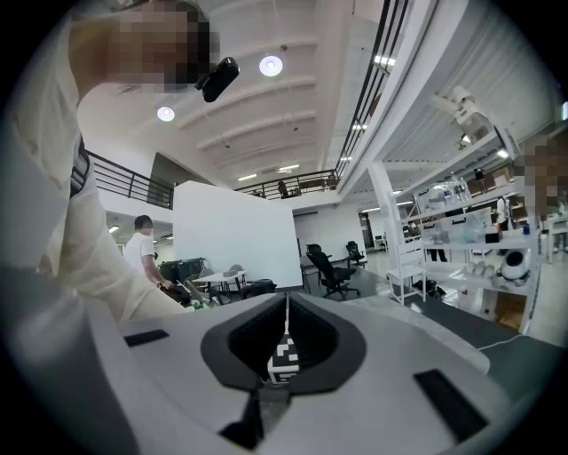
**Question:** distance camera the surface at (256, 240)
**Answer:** 328.7 cm

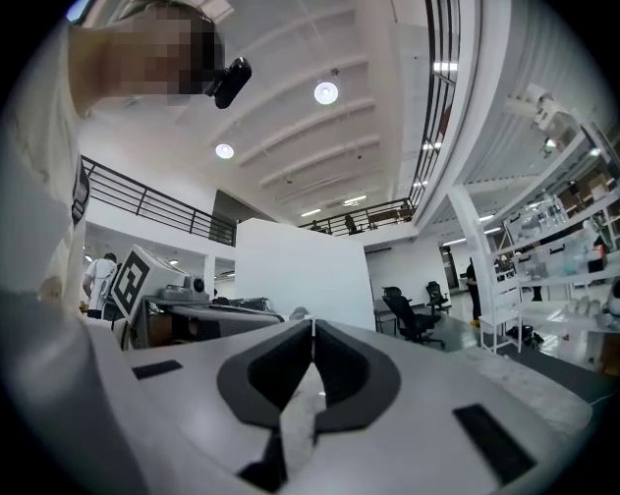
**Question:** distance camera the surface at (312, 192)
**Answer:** 704.5 cm

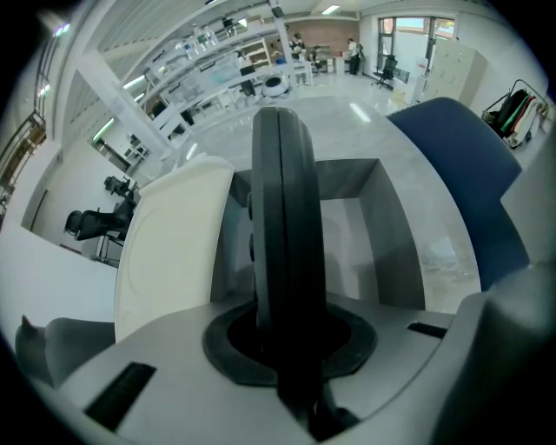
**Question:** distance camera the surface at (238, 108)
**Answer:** 138.1 cm

